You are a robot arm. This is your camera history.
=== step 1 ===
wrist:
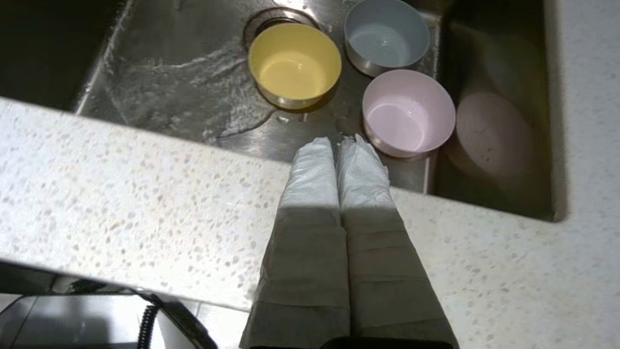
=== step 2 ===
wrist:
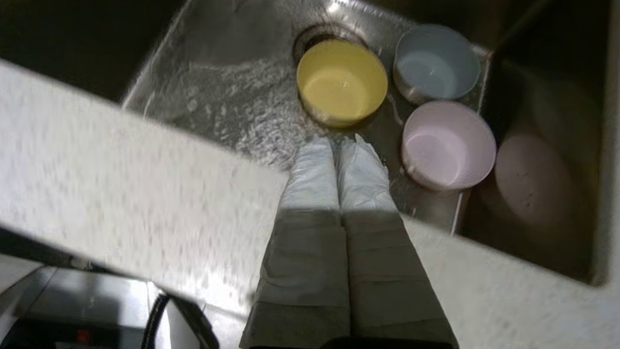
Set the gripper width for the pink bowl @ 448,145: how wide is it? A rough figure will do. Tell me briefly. Around 10 cm, I'd say.
